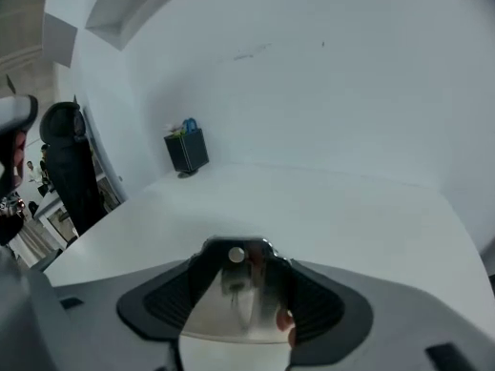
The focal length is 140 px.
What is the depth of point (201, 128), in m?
0.424
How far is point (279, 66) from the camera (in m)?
0.241
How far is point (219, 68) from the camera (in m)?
0.296
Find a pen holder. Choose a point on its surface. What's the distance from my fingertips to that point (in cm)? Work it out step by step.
Where the fingertips would meet: pixel (230, 259), depth ~ 10.7 cm
Pen holder: pixel (187, 150), depth ~ 39.4 cm
Forward = object depth - fingertip depth = 39.4 - 10.7 = 28.7 cm
Right of the fingertips ~ -14.4 cm
Down from the fingertips ~ -17.2 cm
Straight-line distance = sqrt(forward**2 + right**2 + down**2) = sqrt(28.7**2 + (-14.4)**2 + (-17.2)**2) = 36.4 cm
